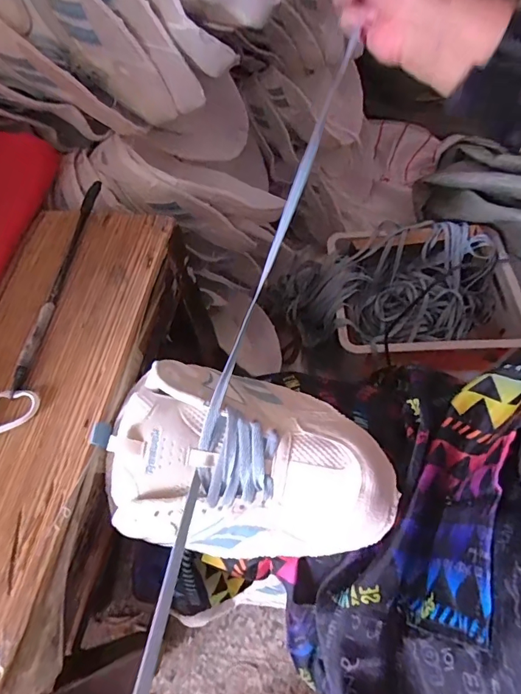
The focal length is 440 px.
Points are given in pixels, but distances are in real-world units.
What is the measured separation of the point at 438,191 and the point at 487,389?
2.021ft

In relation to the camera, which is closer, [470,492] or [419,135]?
[470,492]

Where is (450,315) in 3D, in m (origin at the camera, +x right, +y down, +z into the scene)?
(0.328, -0.055, 0.774)

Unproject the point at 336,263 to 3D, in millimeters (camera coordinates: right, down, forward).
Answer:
(131, -143, 759)

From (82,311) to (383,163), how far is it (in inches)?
35.11

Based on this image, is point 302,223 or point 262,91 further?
point 302,223

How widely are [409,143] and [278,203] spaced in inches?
24.99

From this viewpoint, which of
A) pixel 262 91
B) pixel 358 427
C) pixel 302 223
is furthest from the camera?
pixel 302 223

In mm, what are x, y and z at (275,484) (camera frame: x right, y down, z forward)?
(10, 97, 316)

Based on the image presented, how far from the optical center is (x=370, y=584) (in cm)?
29.8

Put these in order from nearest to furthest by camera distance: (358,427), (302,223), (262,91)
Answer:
(358,427), (262,91), (302,223)

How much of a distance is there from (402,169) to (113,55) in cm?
85.5

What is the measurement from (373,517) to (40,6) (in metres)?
0.484

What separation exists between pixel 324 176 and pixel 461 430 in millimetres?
757

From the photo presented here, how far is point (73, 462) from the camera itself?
320 mm

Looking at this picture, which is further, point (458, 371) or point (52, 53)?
point (458, 371)

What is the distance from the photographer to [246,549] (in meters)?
0.340

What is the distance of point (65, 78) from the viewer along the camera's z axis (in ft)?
1.292

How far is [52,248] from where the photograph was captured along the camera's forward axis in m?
0.409

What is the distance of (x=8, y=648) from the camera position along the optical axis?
0.885 feet

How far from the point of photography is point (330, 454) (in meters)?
0.316

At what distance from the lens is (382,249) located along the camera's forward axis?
0.773 meters

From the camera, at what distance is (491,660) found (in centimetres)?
22.7
